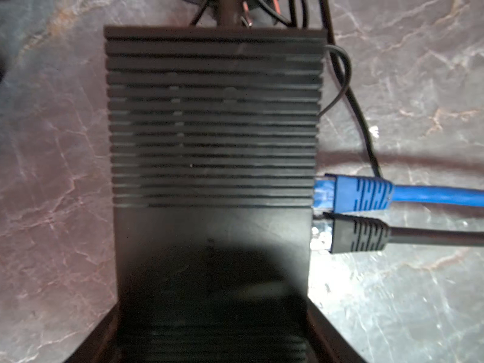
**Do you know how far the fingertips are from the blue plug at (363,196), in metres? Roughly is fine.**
0.08 metres, roughly.

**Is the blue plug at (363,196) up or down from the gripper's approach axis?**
It's up in the gripper's frame.

